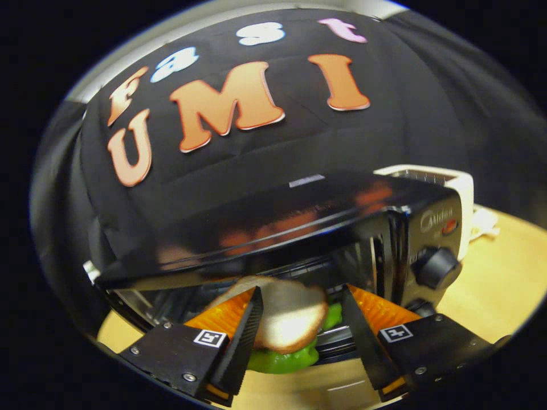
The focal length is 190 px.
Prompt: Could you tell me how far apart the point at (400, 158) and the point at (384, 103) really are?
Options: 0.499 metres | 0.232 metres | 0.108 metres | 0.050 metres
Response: 0.232 metres

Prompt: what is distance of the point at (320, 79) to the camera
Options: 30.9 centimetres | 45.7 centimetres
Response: 45.7 centimetres

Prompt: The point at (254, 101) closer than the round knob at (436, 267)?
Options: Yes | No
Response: No

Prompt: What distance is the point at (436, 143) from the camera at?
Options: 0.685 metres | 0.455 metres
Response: 0.455 metres

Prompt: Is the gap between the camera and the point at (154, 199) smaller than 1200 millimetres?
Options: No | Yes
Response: Yes

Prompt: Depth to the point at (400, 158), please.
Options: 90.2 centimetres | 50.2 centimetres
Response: 50.2 centimetres

